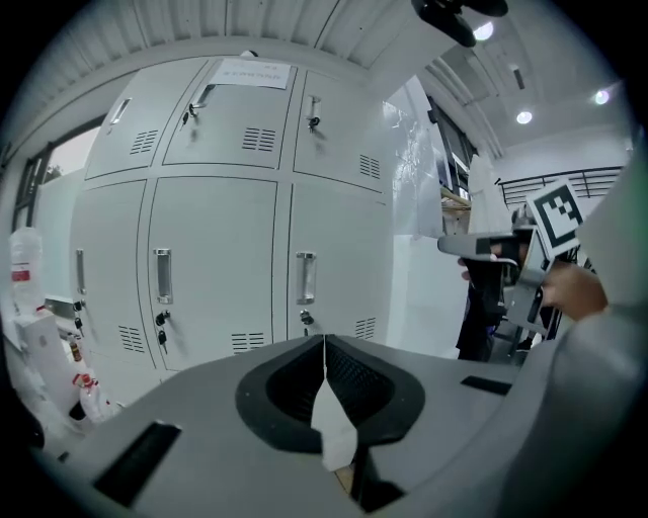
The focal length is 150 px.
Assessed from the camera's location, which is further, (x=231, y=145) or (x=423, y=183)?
(x=423, y=183)

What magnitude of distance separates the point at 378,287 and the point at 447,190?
1135 mm

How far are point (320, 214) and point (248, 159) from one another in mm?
197

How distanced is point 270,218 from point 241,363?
273mm

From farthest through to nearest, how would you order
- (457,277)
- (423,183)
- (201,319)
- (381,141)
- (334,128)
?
1. (423,183)
2. (457,277)
3. (381,141)
4. (334,128)
5. (201,319)

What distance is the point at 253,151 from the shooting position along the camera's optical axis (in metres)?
0.270

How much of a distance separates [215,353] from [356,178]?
530mm

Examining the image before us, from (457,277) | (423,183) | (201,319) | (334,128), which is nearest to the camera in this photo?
(201,319)

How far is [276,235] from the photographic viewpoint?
0.298 m

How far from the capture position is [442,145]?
1325 mm

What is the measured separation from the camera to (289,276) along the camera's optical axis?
311 millimetres

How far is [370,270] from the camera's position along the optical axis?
0.385 metres

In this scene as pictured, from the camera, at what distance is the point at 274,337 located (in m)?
0.304

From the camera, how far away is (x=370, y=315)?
391 millimetres

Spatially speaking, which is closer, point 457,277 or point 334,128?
point 334,128

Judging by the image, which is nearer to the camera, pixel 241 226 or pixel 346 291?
pixel 241 226

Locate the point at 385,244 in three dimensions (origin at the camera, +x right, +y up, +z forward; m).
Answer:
(0.171, 0.044, 0.401)

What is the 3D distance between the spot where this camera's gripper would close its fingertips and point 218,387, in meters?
0.083

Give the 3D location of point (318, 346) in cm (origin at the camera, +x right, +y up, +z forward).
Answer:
(-0.3, -6.0, 9.7)

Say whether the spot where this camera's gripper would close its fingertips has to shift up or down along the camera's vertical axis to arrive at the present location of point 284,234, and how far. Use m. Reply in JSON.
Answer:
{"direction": "up", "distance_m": 0.107}

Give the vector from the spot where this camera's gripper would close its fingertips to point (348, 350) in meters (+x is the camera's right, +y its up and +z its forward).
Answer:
(0.008, -0.003, -0.024)

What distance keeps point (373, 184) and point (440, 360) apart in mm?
422

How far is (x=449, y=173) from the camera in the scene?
1.322 m

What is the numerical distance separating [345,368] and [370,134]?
0.560 meters

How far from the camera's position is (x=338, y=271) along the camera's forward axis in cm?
35.2

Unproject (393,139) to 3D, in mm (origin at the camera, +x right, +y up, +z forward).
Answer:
(295, 511, 509)

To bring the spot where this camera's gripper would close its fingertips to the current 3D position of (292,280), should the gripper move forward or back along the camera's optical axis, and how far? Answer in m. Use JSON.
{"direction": "forward", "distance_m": 0.203}
